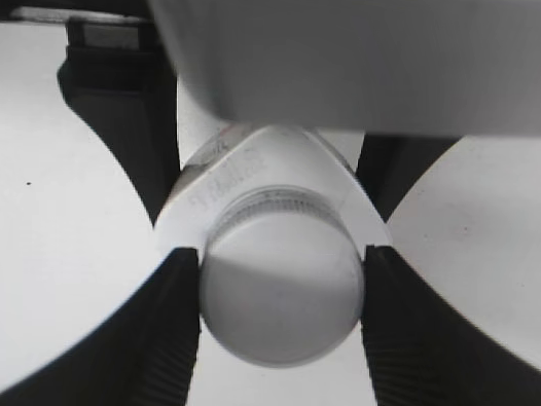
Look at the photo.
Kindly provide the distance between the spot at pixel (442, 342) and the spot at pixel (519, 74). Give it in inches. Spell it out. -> Two inches
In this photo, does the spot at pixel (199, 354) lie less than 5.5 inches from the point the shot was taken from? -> No
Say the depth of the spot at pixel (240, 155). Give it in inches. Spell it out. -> Five inches
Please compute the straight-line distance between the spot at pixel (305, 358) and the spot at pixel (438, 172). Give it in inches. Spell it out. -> Six inches
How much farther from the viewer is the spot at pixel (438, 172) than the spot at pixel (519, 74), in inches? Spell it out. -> Seven inches
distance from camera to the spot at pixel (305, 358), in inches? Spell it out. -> Five inches
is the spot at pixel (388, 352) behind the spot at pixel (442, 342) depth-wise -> Yes
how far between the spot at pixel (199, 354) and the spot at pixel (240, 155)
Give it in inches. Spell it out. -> Six inches
